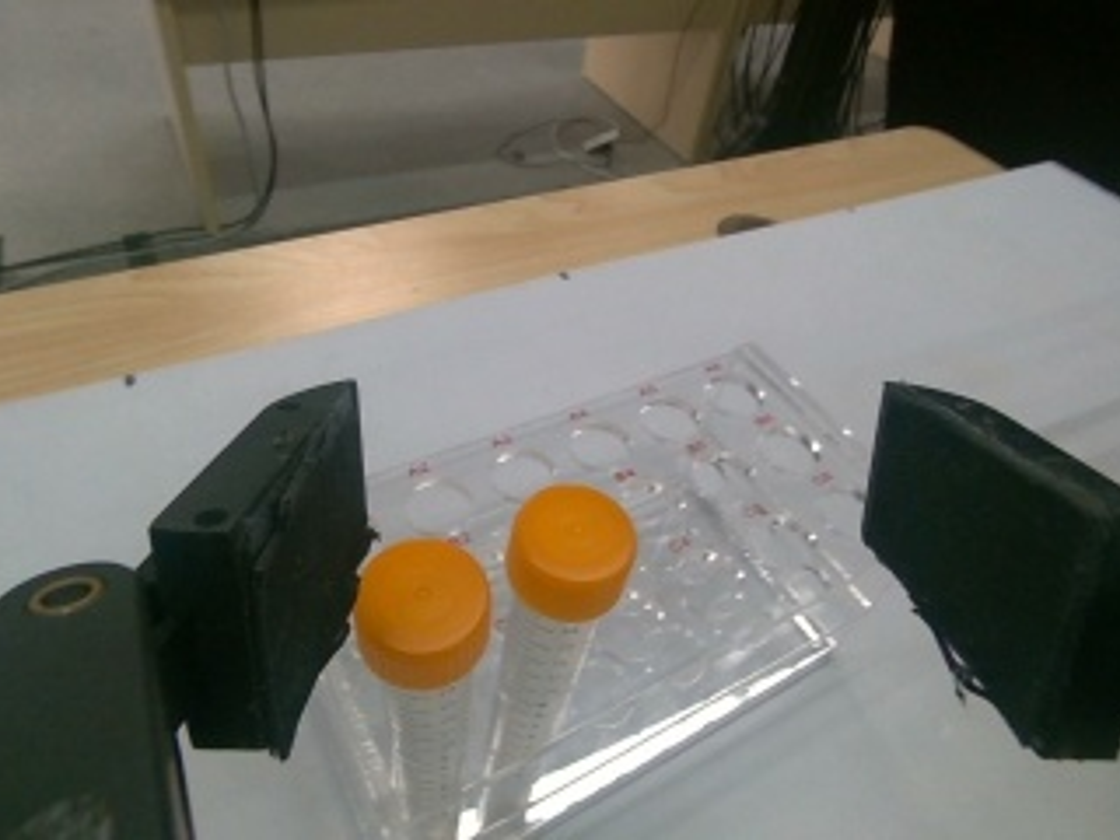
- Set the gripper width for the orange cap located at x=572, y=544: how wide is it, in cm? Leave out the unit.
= 2.0
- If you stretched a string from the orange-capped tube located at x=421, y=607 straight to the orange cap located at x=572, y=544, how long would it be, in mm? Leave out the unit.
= 26
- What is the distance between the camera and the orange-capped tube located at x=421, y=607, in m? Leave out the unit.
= 0.112
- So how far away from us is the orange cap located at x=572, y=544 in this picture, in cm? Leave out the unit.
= 12.2
